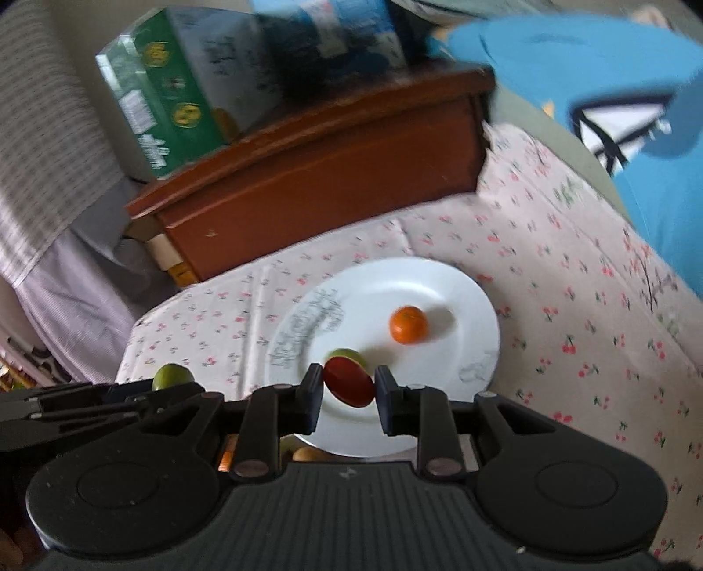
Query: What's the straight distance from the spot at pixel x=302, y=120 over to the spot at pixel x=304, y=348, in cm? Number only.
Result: 24.0
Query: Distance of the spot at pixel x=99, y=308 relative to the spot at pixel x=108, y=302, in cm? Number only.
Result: 3.5
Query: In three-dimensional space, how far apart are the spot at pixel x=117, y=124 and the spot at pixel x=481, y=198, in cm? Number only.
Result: 82.7
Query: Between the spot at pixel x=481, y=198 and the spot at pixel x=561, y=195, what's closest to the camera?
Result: spot at pixel x=561, y=195
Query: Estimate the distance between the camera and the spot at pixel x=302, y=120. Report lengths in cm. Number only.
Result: 31.5
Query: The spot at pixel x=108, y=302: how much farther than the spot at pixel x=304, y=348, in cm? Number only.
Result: 21.8
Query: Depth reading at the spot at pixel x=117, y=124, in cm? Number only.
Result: 57.9
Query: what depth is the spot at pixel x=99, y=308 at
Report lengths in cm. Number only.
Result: 52.9
